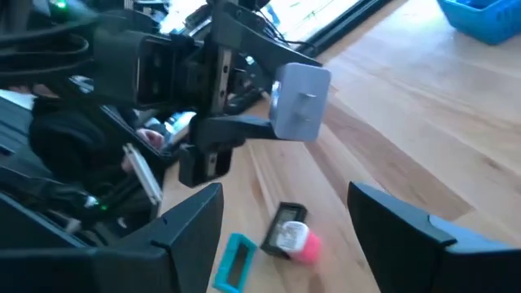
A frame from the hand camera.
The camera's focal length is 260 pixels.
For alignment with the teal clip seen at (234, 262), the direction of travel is left.
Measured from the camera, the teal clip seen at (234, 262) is 29.3cm away.
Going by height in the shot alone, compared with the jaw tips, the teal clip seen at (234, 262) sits lower.
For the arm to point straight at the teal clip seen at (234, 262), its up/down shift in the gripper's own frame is 16.8cm down.
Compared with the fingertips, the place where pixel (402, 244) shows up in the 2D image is lower.
